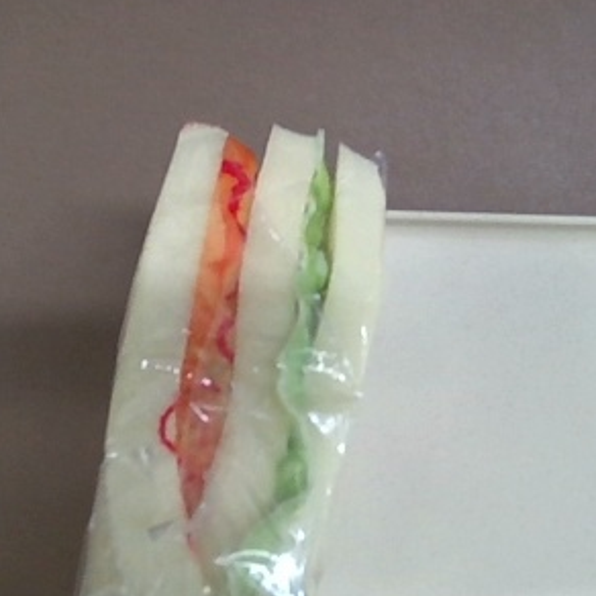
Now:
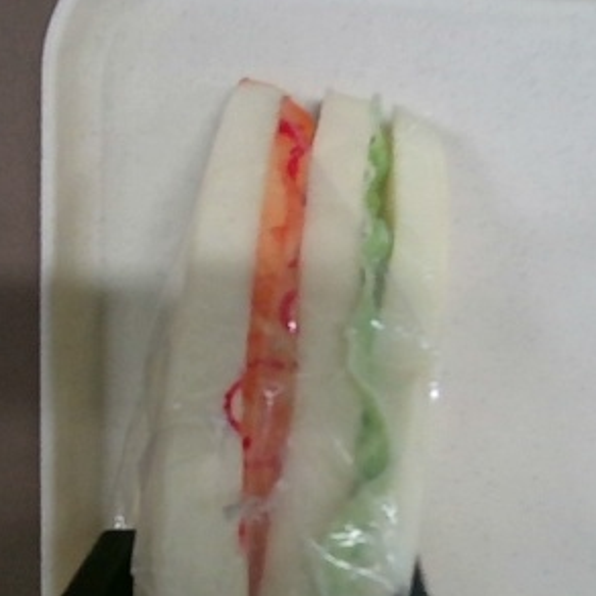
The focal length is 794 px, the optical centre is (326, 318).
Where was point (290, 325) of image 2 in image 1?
moved
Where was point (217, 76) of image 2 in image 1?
hidden
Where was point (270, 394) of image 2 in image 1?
moved
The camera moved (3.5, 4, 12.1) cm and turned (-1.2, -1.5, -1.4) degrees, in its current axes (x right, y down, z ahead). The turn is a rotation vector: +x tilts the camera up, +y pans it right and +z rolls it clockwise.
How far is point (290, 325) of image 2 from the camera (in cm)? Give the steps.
Match in image 1: it moved, so can't triangulate
Estimated depth: about 12.9 cm
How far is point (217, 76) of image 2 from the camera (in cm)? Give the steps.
Match in image 1: hidden, so can't triangulate
Estimated depth: about 18.7 cm
